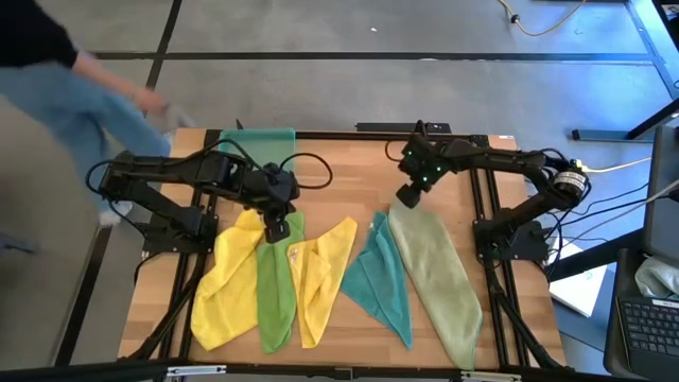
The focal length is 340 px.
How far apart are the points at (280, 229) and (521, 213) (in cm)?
58.6
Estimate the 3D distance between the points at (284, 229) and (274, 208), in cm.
5.7
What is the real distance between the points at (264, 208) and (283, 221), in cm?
4.8
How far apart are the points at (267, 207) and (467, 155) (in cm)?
47.0
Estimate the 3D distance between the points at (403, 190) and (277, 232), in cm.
39.4
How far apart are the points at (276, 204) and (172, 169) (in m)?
0.206
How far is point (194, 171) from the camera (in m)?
0.592
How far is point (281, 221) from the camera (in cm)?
70.6
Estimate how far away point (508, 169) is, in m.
0.735
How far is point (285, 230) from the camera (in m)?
0.698
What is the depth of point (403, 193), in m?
0.927
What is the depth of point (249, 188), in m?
0.616
